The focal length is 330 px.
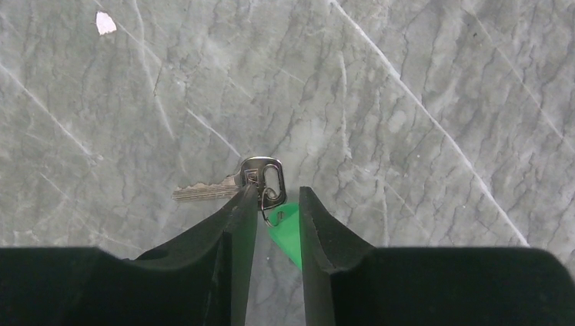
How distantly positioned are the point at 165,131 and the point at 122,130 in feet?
0.064

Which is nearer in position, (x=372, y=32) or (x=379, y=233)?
(x=372, y=32)

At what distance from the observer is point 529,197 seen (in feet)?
0.515

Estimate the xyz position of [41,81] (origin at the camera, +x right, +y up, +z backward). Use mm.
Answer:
(-109, 36, -146)

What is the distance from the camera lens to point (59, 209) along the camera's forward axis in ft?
0.526

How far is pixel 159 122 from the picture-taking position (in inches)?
5.91

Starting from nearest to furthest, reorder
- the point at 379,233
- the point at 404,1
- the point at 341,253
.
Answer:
the point at 341,253
the point at 404,1
the point at 379,233

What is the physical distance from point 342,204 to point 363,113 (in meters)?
0.043

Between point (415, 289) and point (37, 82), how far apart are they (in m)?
0.175

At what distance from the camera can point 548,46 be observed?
0.463ft

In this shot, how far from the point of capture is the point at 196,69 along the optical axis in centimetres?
14.5

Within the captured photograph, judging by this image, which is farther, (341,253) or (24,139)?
(24,139)

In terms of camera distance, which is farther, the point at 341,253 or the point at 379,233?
the point at 379,233

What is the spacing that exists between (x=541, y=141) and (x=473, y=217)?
0.046 m

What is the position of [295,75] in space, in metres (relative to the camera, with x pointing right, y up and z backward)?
(0.004, 0.038, -0.145)

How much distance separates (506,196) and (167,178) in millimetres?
160

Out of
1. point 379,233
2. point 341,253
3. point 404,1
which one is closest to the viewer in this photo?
point 341,253

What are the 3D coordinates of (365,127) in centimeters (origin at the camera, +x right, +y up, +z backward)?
(3.5, 1.6, -15.0)

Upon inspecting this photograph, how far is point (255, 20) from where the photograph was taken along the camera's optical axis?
0.459ft

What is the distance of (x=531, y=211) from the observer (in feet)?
0.520

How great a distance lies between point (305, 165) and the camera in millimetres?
154

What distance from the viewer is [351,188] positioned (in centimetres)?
15.7

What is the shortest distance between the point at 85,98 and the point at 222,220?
0.315ft
